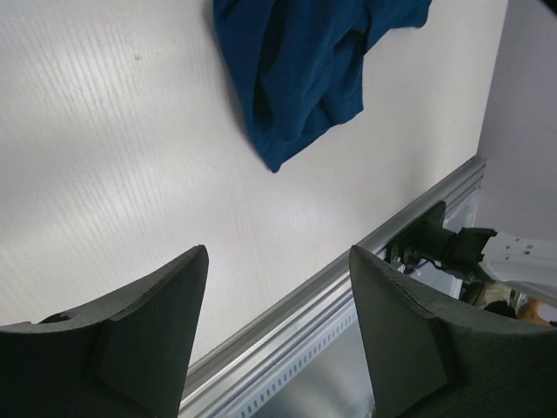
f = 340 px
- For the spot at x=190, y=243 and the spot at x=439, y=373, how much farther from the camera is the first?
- I'd say 0.245 m.
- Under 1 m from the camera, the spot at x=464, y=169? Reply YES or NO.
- YES
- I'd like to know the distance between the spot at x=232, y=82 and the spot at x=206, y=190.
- Close to 0.095 m.
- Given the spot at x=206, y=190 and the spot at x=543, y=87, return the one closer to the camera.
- The nearer one is the spot at x=206, y=190.
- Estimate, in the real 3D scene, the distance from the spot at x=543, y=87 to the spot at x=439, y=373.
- I'd say 0.821 m.
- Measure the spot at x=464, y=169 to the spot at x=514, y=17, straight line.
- Roughly 0.296 m in a straight line.
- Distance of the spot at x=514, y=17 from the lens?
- The depth is 0.644 m.
